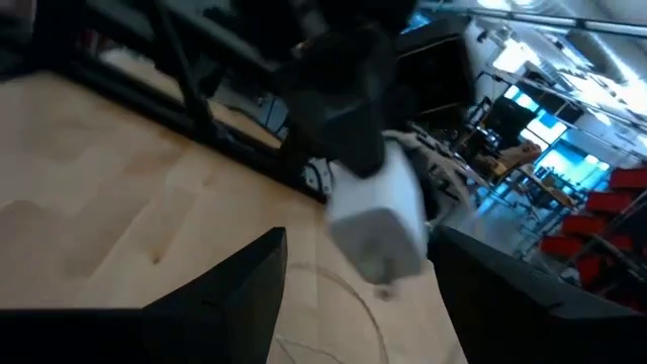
Prompt: How far does the white charger block near (376, 208) lie from the point of view of this shot?
Response: 110 millimetres

Prompt: To get my fingers lined up with the white charger block near (376, 208), which way and how far do I move sideways?
Response: 6 millimetres right

Prompt: How big a vertical shift, in the end effector's frame, aims the gripper at the white charger block near (376, 208)?
Response: 9 millimetres up

